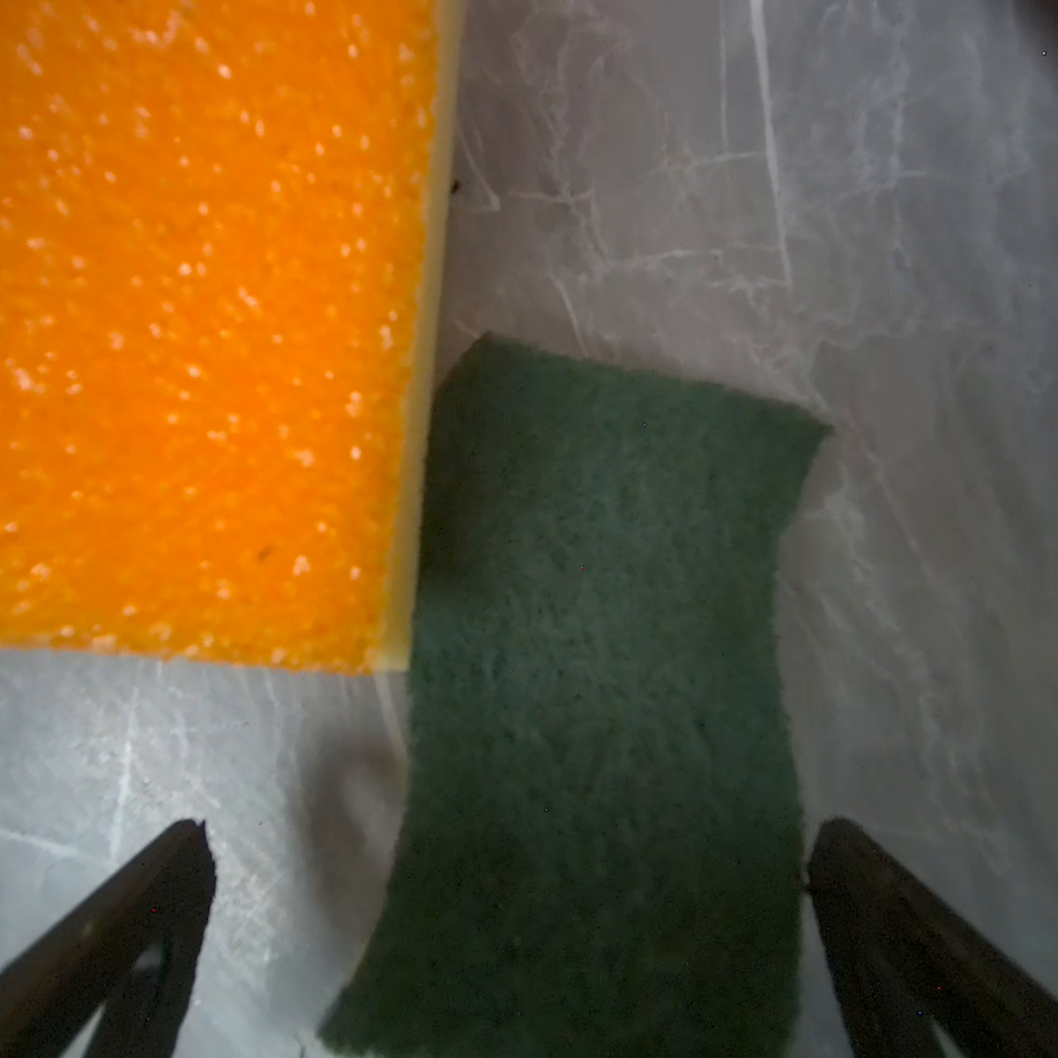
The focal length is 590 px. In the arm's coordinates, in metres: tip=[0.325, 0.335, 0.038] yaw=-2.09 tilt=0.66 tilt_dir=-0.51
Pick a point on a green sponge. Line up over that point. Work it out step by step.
Green sponge: pixel (599, 686)
Spot straight below the gripper: (511, 851)
Offset right in the image ~ 0.015 m
Offset up in the image ~ 0.024 m
Image right, in the arm's axes = (cos(yaw), sin(yaw)) = (cos(-2.09), sin(-2.09)) = (-0.496, -0.868)
Image up, in the arm's axes = (-sin(yaw), cos(yaw)) = (0.868, -0.496)
Move = offset right * image right + offset up * image up = 0.015 * (-0.496, -0.868) + 0.024 * (0.868, -0.496) = (0.013, -0.025) m
Goal = tip + move = (0.325, 0.335) + (0.013, -0.025) = (0.338, 0.310) m
Length of the move = sqrt(0.013**2 + (-0.025)**2) = 0.028 m
Lined up before moving (within 0.02 m)? 0.028 >= 0.02, so no
